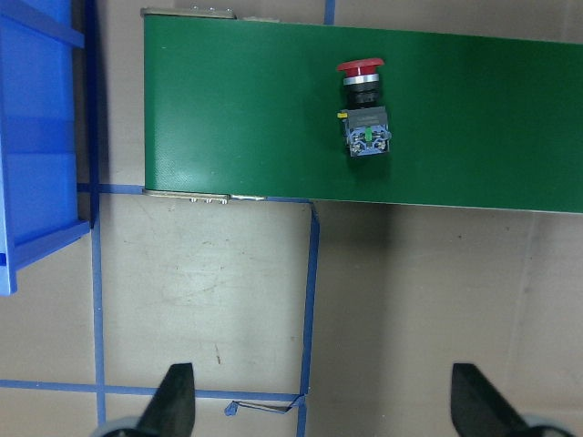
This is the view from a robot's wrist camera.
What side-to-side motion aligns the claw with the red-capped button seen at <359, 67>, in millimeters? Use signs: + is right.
41
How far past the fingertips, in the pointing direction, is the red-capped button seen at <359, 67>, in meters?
0.216
